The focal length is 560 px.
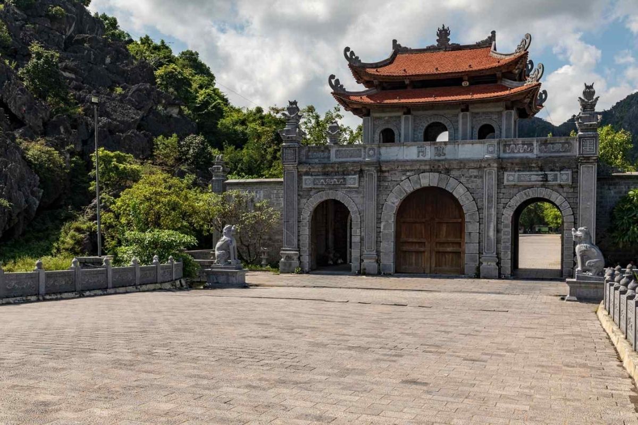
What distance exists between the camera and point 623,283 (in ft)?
37.1

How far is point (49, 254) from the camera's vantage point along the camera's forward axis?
36.4 metres

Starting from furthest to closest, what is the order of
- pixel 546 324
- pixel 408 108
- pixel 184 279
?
pixel 408 108, pixel 184 279, pixel 546 324

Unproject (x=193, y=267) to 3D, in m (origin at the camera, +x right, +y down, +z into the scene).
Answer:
(-4.74, 2.08, 21.28)

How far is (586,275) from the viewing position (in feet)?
51.1

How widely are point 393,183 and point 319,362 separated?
16.8 meters

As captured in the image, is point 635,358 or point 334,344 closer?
point 635,358

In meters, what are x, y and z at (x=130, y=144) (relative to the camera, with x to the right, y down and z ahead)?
(-16.05, -5.77, 47.91)

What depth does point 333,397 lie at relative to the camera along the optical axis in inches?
235

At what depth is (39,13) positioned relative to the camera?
56719 millimetres

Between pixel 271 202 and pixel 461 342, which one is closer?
pixel 461 342

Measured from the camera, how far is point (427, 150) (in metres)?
23.3

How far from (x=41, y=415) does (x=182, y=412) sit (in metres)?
1.24

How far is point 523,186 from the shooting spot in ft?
72.9

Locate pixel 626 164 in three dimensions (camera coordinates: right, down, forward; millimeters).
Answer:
(23192, -3594, 42500)

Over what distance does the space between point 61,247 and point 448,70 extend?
88.4 ft

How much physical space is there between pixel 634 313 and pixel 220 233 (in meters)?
21.5

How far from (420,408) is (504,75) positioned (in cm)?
2271

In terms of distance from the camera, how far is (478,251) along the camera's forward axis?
2266 centimetres

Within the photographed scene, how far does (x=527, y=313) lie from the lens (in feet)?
44.0

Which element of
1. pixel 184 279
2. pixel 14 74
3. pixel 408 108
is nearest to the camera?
pixel 184 279

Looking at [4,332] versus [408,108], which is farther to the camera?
[408,108]

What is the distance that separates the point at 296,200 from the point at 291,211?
578 mm
